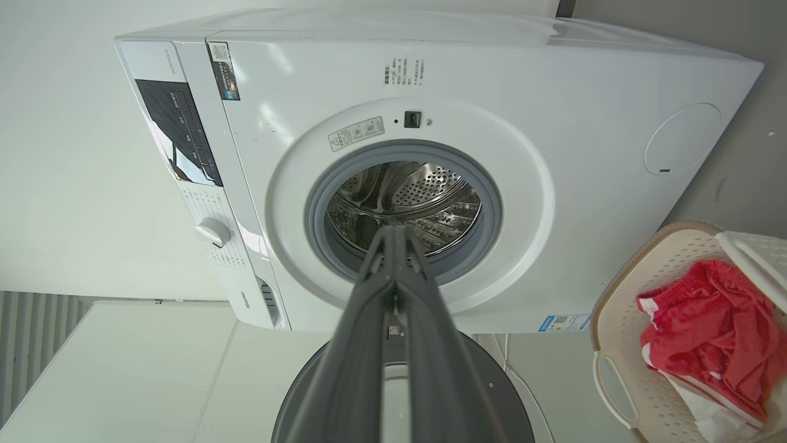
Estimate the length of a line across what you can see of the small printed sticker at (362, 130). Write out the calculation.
Real span ≈ 8.0 cm
Endpoints: (330, 143), (382, 123)
Span in the image = sqrt((382 - 330)^2 + (143 - 123)^2) = 56 px
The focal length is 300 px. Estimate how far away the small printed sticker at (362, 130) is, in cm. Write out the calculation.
Distance = focal length * real span / span in the image = 300 * 8.0 / 56 = 42.9 cm
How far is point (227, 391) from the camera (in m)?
1.222
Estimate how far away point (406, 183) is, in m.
0.927
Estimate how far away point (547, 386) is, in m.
0.967
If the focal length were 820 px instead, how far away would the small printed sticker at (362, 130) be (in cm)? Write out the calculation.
Distance = focal length * real span / span in the image = 820 * 8.0 / 56 = 117.1 cm
